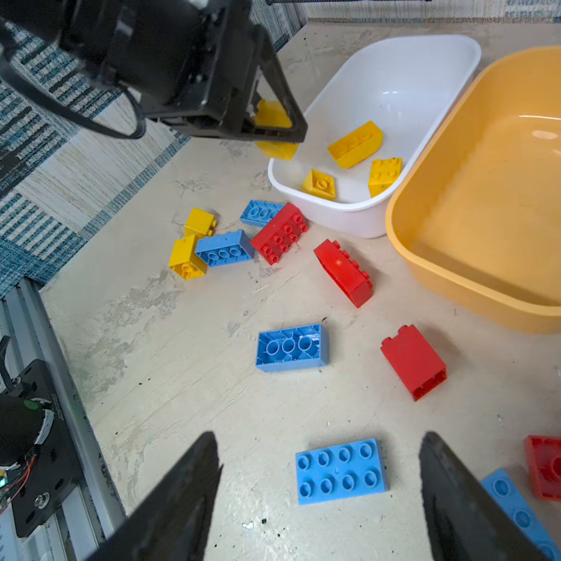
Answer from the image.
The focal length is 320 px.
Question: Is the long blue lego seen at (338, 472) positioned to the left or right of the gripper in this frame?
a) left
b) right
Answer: b

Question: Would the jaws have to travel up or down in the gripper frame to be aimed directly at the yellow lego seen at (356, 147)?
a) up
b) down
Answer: a

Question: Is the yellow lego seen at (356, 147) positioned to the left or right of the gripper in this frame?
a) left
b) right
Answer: b

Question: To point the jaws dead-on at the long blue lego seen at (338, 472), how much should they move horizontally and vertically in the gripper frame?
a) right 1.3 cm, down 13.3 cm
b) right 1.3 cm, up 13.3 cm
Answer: a

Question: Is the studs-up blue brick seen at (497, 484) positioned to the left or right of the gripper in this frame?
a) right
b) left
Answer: a

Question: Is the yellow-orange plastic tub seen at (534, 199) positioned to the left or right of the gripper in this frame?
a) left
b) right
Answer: b

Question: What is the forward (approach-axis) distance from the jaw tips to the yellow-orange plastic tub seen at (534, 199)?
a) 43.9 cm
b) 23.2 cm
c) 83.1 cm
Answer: b

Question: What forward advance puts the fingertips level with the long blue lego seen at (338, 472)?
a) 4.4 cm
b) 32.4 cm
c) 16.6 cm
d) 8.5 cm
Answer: d

